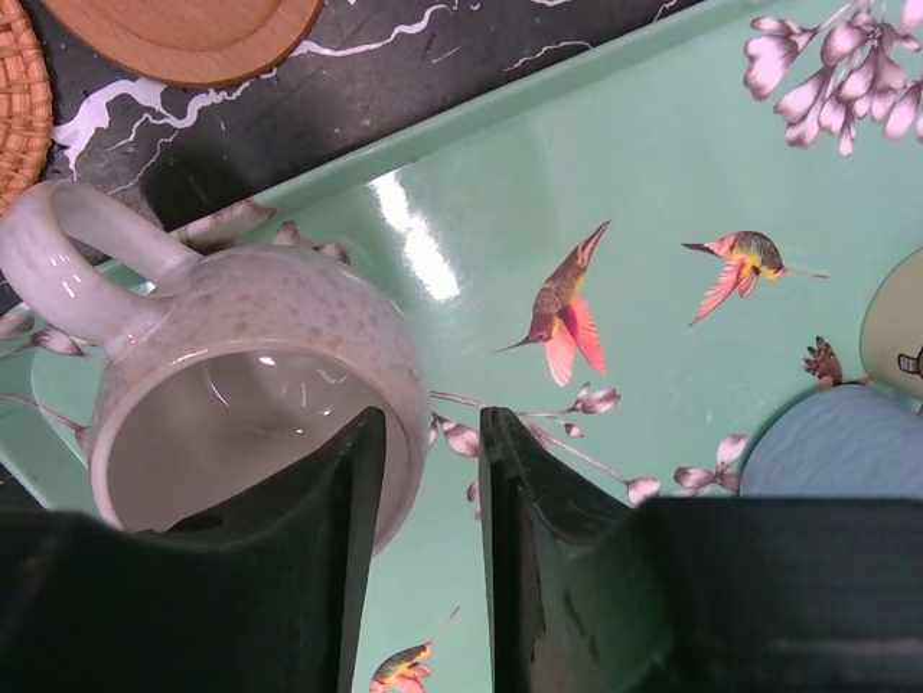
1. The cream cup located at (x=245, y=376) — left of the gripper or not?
yes
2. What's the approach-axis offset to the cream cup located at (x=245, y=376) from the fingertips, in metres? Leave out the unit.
0.038
